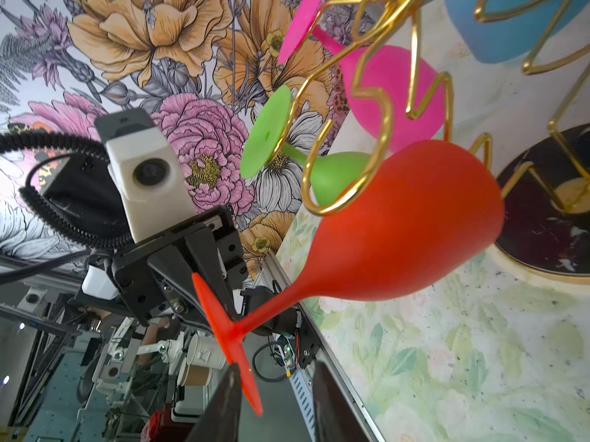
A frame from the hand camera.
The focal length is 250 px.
Is it the case that point (x=211, y=379) is closer to the camera than point (x=437, y=227)?
(a) Yes
(b) No
b
Guess how far point (x=456, y=311) is from the lens.
(a) 3.2 inches
(b) 6.4 inches
(c) 1.6 inches
(d) 12.9 inches
d
How far into the scene is point (x=320, y=427), counting from the camera?
(a) 4.0 inches
(b) 2.8 inches
(c) 2.0 inches
b
What distance is point (x=453, y=263) from the camera at?
(a) 3.7 inches
(b) 5.7 inches
b
how far is it point (x=502, y=126) to point (x=437, y=227)
(a) 13.4 inches
(b) 4.5 inches
(c) 6.5 inches
(d) 9.3 inches
a
Please tell me the depth of point (x=128, y=18) as seen from the camera.
(a) 11.6 inches
(b) 21.6 inches
b
From point (x=211, y=379), how far is point (x=456, y=311)?
(a) 137.3 inches
(b) 32.9 inches
(c) 16.1 inches
(d) 67.2 inches
b
what's the real distance point (x=320, y=427) to point (x=453, y=263)
(a) 2.1 inches
(b) 4.5 inches
b
